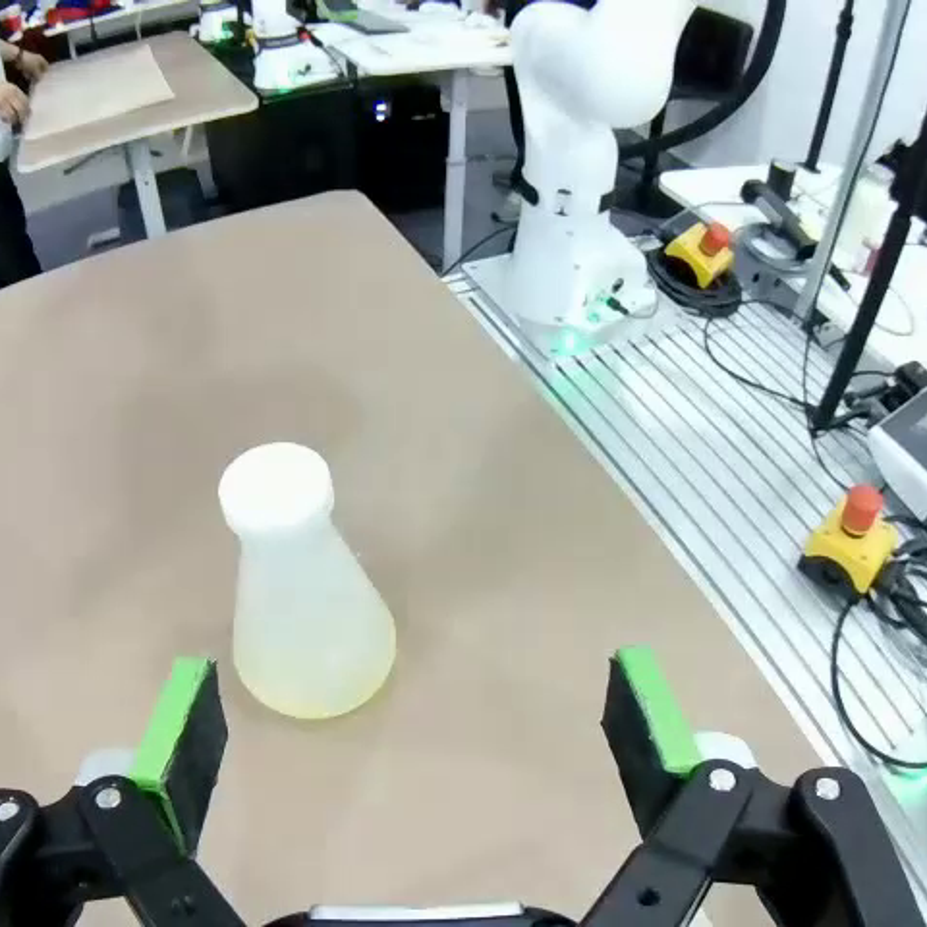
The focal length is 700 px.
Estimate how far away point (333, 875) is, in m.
0.346
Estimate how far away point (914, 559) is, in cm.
61.9
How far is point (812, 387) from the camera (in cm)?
82.7
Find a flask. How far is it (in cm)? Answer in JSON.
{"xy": [306, 611], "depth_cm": 34.4}
